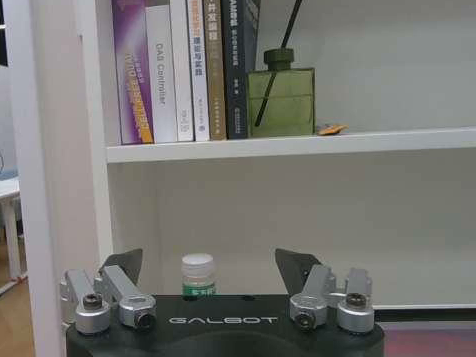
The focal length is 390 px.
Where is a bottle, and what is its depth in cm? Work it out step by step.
Pixel: (199, 267)
Opposite edges: (182, 274), (214, 274)
Span in pixels = 214 − 182 = 32 px
True span ≈ 3.9 cm
Depth = focal length × true span ÷ span in pixels = 390 × 3.9 ÷ 32 = 47.5 cm
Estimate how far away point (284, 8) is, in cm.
63.3
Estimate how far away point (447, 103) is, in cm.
61.6
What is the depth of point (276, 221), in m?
0.668
